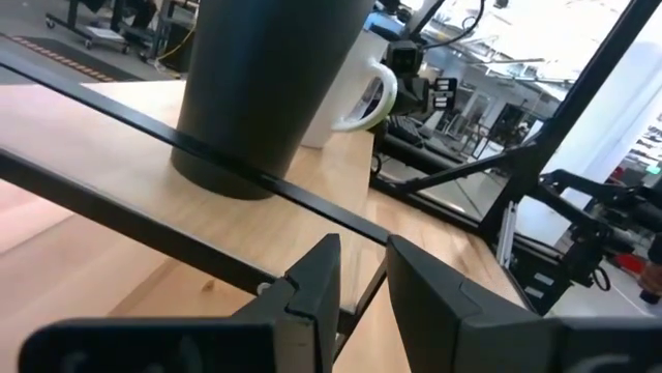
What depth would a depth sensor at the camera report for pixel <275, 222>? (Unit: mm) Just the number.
170
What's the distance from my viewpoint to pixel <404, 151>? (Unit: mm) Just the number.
1165
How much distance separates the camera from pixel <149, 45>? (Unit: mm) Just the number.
3722
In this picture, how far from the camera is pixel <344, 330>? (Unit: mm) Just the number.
129
